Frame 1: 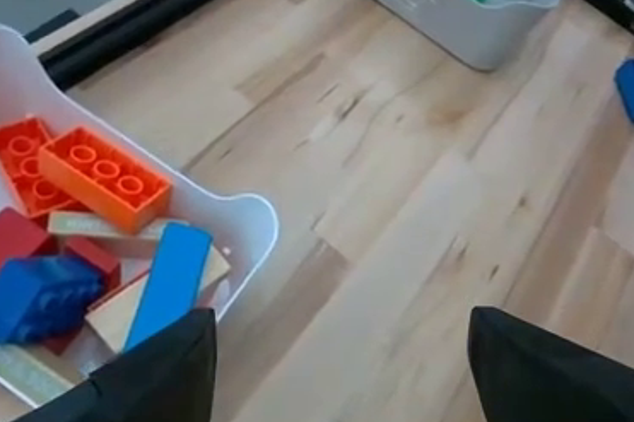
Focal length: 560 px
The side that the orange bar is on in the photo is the left.
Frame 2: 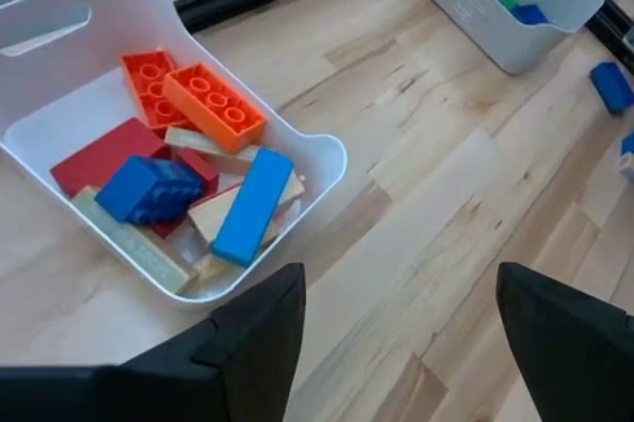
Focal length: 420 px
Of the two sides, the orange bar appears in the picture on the left.
